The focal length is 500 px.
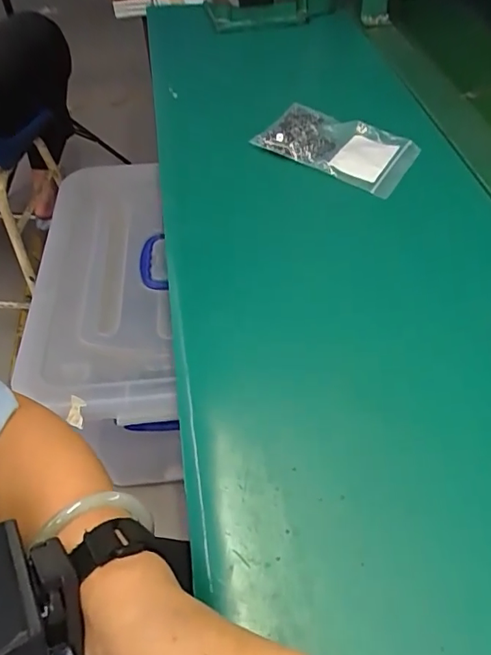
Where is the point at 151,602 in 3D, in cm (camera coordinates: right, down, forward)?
(-3.8, 11.2, 20.3)

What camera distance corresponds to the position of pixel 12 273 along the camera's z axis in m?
1.691

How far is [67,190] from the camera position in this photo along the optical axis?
117.2 centimetres

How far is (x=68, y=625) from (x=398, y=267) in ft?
1.530

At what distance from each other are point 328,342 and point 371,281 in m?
0.141

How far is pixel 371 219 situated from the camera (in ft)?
1.625

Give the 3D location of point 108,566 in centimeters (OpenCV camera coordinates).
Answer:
(-6.2, 10.8, 22.5)

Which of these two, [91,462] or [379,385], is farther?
[379,385]

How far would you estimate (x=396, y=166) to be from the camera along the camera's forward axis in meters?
0.498

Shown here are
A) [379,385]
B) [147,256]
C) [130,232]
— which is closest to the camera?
[379,385]

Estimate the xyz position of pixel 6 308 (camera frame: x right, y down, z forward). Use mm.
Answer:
(-602, -47, 1259)

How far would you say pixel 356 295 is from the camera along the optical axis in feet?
2.033

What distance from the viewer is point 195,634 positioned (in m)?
0.188

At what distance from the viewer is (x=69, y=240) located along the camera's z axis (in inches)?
43.32

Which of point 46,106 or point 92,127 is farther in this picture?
point 92,127

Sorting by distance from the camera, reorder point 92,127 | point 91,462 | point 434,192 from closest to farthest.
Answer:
point 91,462 < point 434,192 < point 92,127

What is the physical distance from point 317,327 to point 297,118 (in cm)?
28.9

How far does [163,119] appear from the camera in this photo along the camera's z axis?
0.879 meters

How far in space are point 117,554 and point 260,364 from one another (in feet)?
1.853

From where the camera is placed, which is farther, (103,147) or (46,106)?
(103,147)

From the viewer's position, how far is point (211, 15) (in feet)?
2.335

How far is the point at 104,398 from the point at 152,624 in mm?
575

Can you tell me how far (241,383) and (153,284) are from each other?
254mm
